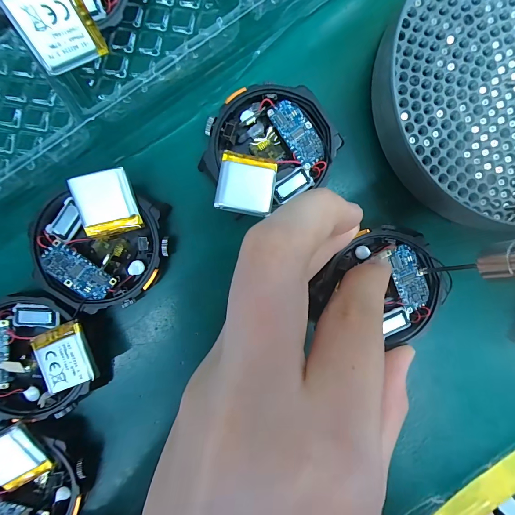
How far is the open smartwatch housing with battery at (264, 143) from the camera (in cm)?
11.4
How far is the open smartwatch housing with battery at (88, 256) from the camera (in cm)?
11.2
